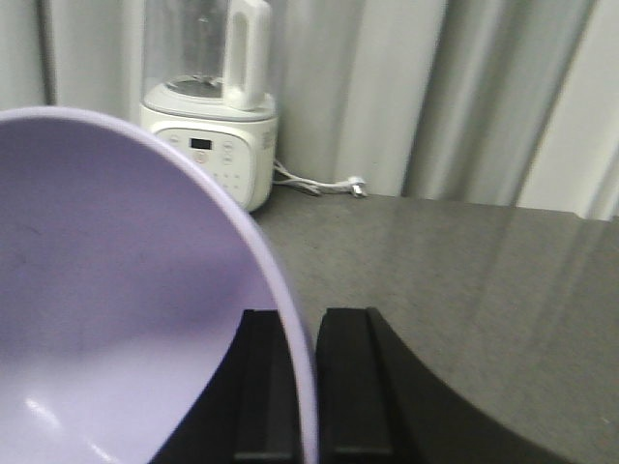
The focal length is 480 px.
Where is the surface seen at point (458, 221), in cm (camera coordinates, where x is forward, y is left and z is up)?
(85.3, -26.3, -1.0)

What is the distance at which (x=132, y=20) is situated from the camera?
77.1 centimetres

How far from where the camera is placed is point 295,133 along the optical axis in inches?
33.93

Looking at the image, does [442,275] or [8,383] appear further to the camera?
[442,275]

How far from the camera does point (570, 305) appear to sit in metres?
0.654

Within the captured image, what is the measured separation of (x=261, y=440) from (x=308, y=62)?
793 millimetres

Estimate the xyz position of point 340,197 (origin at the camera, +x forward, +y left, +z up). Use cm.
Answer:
(87.8, -5.5, 3.5)

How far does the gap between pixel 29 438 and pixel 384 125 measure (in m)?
0.785

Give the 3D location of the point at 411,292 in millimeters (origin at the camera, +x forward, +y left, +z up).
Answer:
(637, -133, -101)

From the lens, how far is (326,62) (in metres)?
0.812

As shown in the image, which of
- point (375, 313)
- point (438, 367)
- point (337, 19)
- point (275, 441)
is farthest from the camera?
point (337, 19)

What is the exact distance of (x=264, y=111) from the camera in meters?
0.689

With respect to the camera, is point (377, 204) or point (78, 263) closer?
point (78, 263)

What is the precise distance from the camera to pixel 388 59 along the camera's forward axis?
817mm

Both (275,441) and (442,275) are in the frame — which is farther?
(442,275)

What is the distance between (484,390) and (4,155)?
0.495m

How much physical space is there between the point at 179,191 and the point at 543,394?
50.6 centimetres

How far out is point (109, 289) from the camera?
0.149 meters

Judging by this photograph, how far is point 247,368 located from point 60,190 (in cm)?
7.9

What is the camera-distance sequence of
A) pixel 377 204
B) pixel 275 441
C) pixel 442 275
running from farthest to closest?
pixel 377 204
pixel 442 275
pixel 275 441

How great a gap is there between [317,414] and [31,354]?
0.112 meters

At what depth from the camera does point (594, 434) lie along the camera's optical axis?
0.460 m

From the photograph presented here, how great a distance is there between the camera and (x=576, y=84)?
32.79 inches
